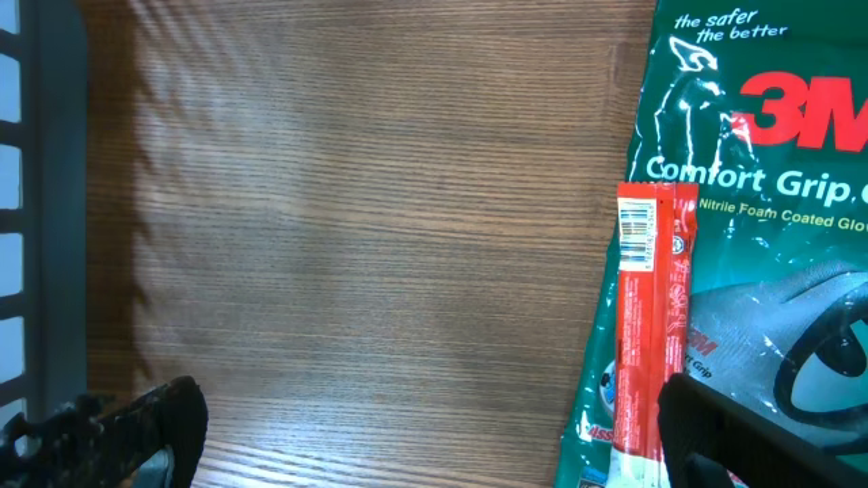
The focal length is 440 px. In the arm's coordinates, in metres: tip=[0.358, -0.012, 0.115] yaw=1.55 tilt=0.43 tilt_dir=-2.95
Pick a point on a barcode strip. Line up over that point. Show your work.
Barcode strip: pixel (638, 209)
Going straight down, the gripper lands at: (456, 304)
Gap right in the picture ≈ 0.080 m
Gap up in the picture ≈ 0.047 m
Picture right, in the arm's axes = (cos(yaw), sin(yaw)) = (cos(1.55), sin(1.55)) = (0.021, 1.000)
Picture up, in the arm's axes = (-sin(yaw), cos(yaw)) = (-1.000, 0.021)
Move = gap right × picture right + gap up × picture up = 0.080 × (0.021, 1.000) + 0.047 × (-1.000, 0.021) = (-0.045, 0.081) m
Target = tip + move = (0.358, -0.012) + (-0.045, 0.081) = (0.313, 0.069) m
Length of the move = √((-0.045)² + 0.081²) = 0.093 m
Lined up before the move (within 0.02 m)? 0.093 ≥ 0.02, so no
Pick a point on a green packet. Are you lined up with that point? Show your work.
Green packet: pixel (752, 117)
Going straight down, the gripper lands at: (456, 304)
Gap right in the picture ≈ 0.122 m
Gap up in the picture ≈ 0.086 m
Picture right, in the arm's axes = (cos(yaw), sin(yaw)) = (cos(1.55), sin(1.55)) = (0.021, 1.000)
Picture up, in the arm's axes = (-sin(yaw), cos(yaw)) = (-1.000, 0.021)
Move = gap right × picture right + gap up × picture up = 0.122 × (0.021, 1.000) + 0.086 × (-1.000, 0.021) = (-0.083, 0.124) m
Target = tip + move = (0.358, -0.012) + (-0.083, 0.124) = (0.275, 0.112) m
Length of the move = √((-0.083)² + 0.124²) = 0.149 m
Lined up (within 0.02 m)? 0.149 ≥ 0.02, so no
